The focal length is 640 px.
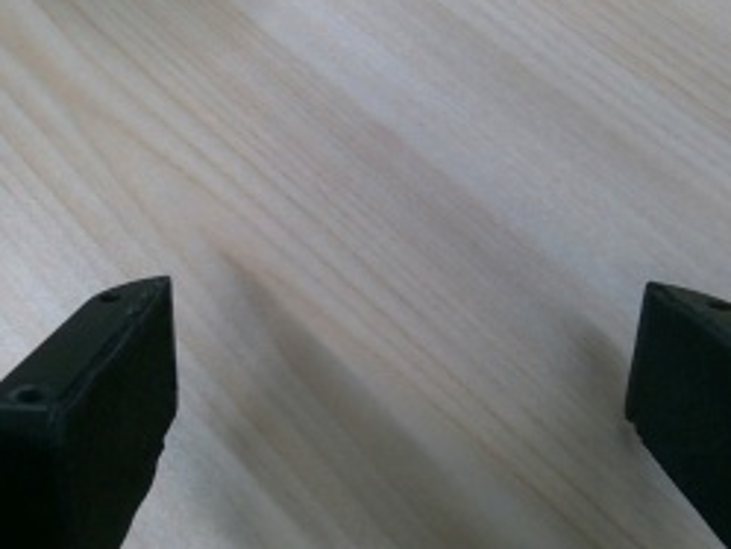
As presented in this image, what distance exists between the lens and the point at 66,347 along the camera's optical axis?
0.234 ft

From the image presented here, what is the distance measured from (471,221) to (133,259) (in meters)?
0.066

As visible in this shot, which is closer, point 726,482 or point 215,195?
point 726,482

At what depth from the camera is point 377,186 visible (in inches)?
4.85

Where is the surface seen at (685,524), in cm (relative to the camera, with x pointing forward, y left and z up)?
(10.7, -5.3, -4.1)

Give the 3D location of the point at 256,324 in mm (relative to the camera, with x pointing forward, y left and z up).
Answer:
(119, 20, -9)

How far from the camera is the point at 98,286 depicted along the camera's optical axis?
4.86 inches

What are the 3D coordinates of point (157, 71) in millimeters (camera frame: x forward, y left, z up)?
(132, 44, 43)

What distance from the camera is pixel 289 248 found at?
0.122 metres

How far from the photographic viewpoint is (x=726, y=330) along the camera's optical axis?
0.076 meters

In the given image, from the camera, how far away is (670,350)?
8.3cm

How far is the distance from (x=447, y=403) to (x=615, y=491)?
3.1 centimetres

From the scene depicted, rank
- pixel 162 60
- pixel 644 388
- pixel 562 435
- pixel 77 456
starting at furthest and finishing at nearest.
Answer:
1. pixel 162 60
2. pixel 562 435
3. pixel 644 388
4. pixel 77 456

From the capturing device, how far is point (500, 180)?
12.1 cm

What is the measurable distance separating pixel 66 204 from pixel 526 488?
104 millimetres

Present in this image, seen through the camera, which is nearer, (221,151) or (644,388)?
(644,388)

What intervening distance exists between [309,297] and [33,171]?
2.55 inches

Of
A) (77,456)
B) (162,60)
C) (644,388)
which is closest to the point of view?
(77,456)

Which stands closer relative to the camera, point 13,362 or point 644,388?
point 644,388

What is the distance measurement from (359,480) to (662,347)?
0.055 m

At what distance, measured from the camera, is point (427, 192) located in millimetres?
122

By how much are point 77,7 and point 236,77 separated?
0.137 feet

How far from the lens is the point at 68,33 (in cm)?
13.6
